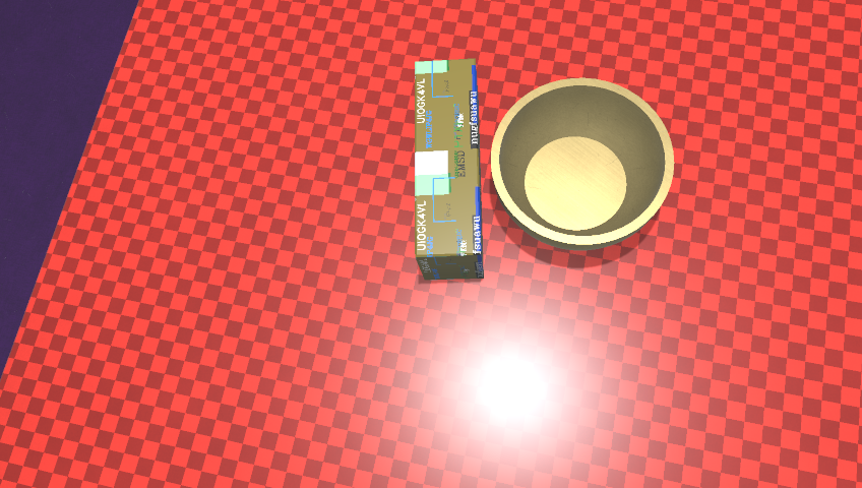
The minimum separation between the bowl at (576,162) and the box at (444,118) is 0.005 metres.
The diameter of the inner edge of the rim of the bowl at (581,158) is 0.076 metres.
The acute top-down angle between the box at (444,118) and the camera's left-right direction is 90 degrees.
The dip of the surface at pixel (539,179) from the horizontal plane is 0 degrees.
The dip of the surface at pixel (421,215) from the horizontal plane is 3 degrees.
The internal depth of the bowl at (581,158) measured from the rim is 0.030 metres.
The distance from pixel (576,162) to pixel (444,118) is 0.075 metres.
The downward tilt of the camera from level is 72 degrees.
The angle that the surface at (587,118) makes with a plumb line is 36 degrees.
